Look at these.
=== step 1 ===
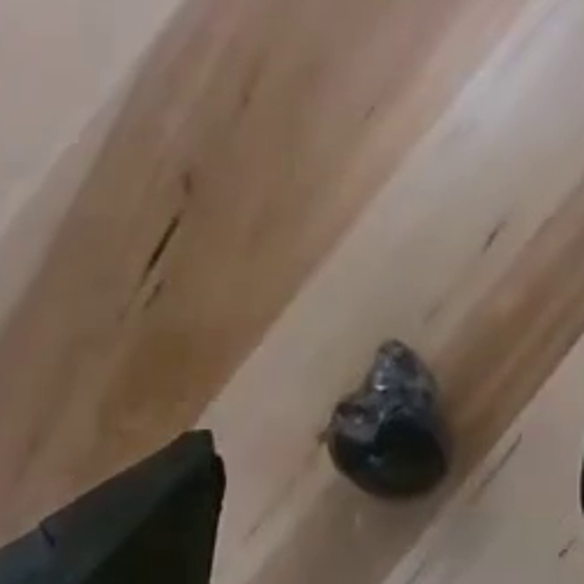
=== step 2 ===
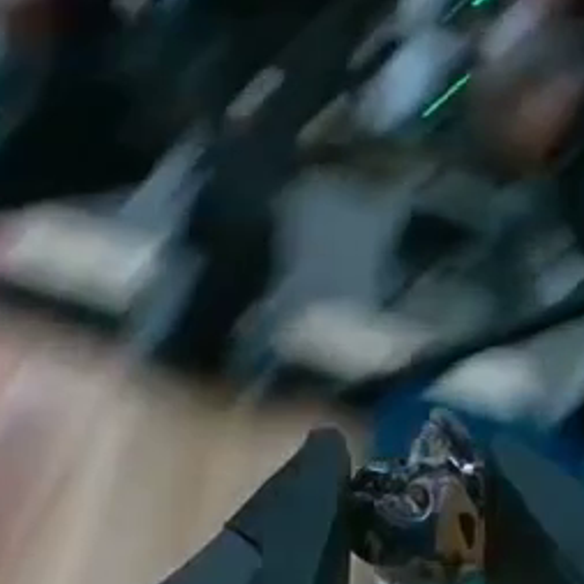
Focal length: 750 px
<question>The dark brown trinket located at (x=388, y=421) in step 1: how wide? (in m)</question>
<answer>0.020 metres</answer>
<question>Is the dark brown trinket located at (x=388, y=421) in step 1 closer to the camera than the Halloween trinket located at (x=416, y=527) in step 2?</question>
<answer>nope</answer>
